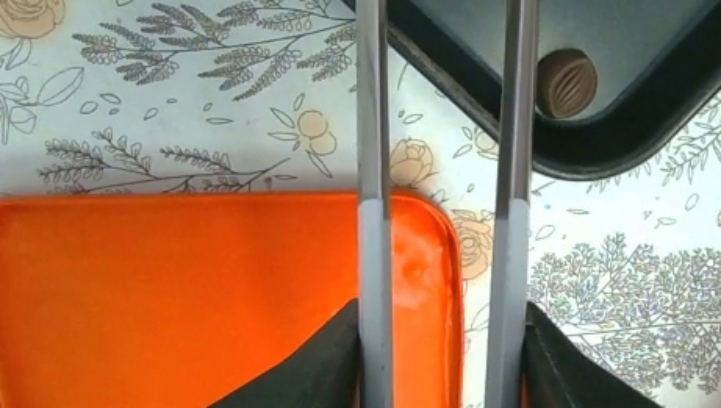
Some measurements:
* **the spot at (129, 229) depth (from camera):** 26.5 centimetres
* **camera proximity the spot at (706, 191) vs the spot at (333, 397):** the spot at (333, 397)
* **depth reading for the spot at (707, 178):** 24.9 centimetres
